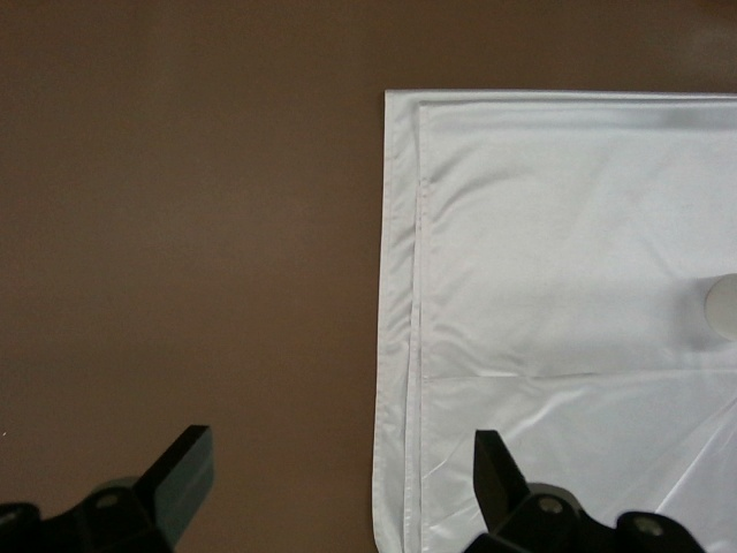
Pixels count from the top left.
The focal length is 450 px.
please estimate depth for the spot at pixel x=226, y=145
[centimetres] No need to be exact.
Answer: 58 cm
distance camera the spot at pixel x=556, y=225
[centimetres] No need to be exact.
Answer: 57 cm
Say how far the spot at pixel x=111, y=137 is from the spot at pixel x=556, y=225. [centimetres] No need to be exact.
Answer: 59 cm
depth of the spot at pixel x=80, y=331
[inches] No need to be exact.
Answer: 24 in
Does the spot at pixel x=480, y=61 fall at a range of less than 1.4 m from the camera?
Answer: yep
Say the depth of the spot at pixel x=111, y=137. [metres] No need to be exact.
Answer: 0.58 m
